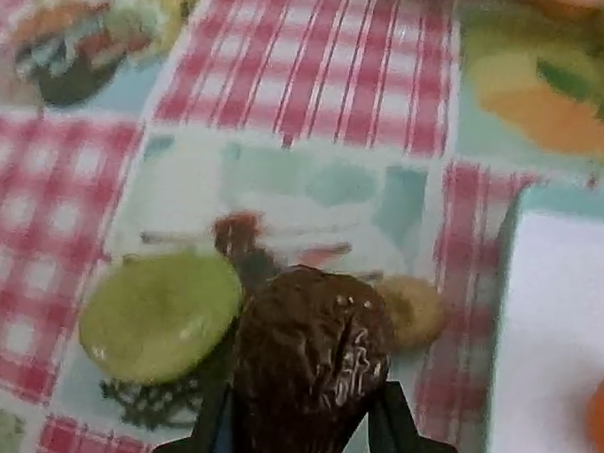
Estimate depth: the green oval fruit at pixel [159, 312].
Roughly 16 cm.
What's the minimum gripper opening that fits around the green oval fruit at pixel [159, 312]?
Roughly 5 cm.
